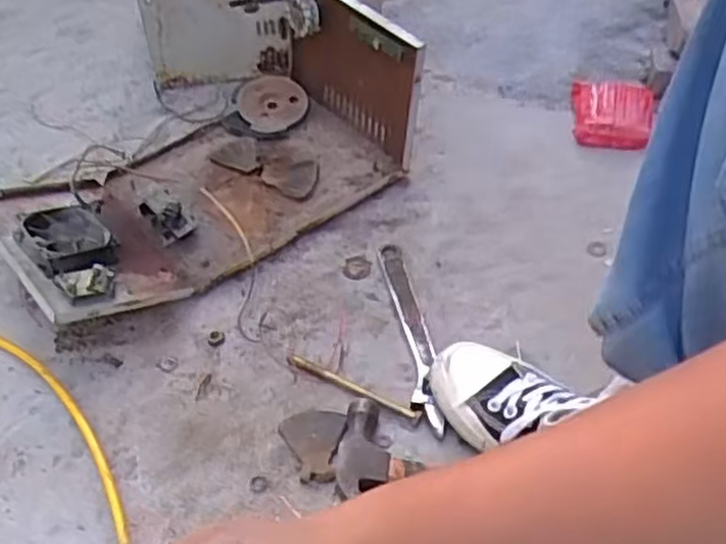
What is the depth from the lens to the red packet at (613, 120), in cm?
93.9
